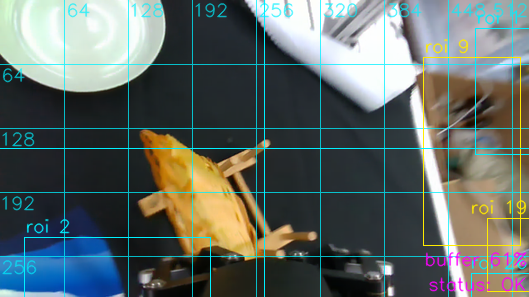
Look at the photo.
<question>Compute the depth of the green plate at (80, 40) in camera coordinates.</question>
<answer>0.467 m</answer>
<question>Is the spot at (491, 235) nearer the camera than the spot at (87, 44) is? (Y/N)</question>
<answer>N</answer>
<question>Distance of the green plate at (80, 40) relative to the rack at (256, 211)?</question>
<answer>0.311 m</answer>
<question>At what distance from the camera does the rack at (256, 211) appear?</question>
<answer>0.494 m</answer>
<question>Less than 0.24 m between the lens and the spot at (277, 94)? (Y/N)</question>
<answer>N</answer>
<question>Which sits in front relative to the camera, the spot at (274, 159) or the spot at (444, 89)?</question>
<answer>the spot at (274, 159)</answer>
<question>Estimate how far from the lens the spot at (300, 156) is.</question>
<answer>0.544 m</answer>
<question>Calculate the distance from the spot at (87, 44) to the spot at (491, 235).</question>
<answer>1.194 m</answer>
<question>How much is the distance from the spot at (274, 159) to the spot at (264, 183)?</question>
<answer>0.037 m</answer>
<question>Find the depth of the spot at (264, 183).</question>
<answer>0.518 m</answer>
